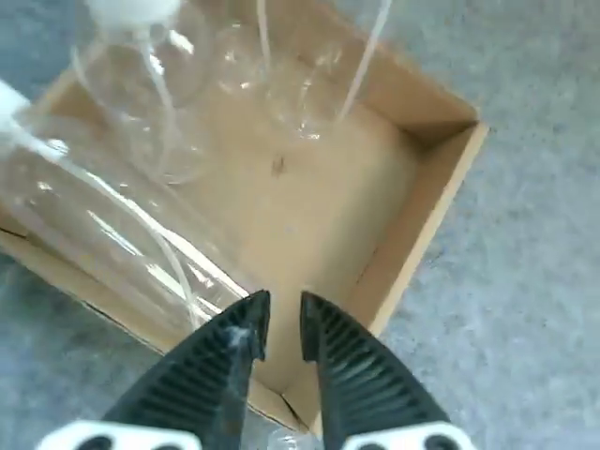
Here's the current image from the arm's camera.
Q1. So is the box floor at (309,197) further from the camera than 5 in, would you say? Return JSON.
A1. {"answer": true}

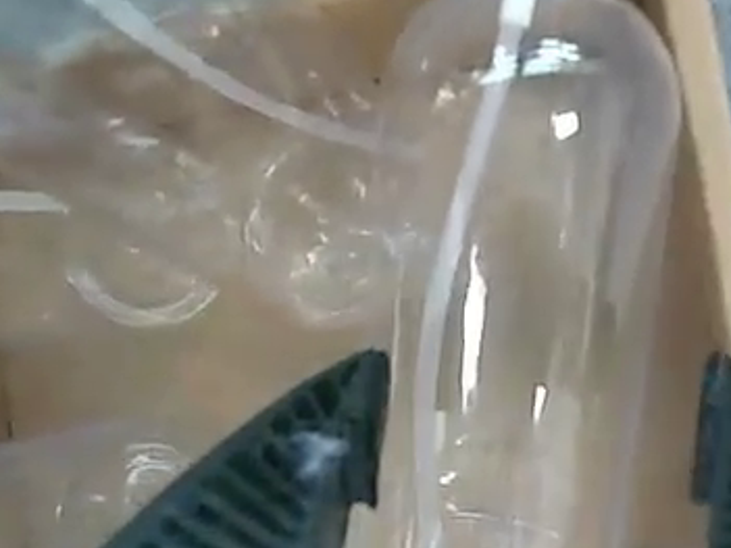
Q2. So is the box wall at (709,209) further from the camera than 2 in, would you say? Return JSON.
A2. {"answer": true}

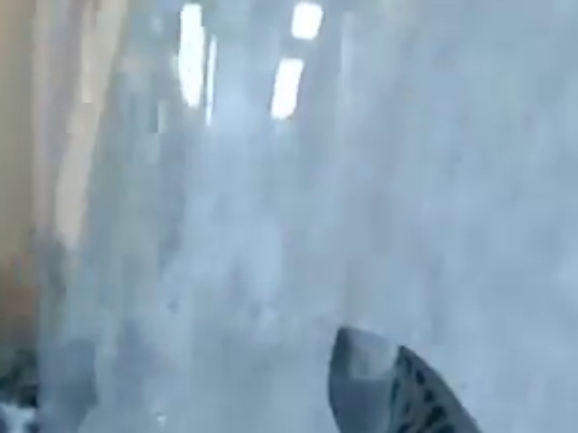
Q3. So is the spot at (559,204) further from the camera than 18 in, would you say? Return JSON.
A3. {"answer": false}

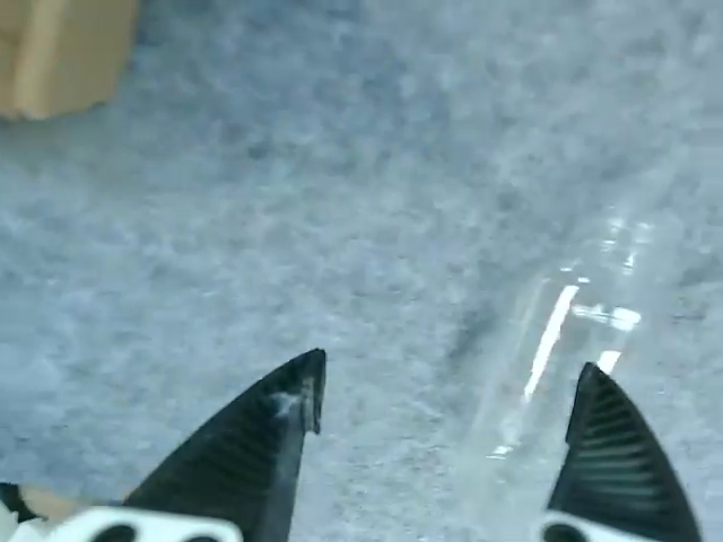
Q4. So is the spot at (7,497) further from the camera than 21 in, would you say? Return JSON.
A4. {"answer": false}

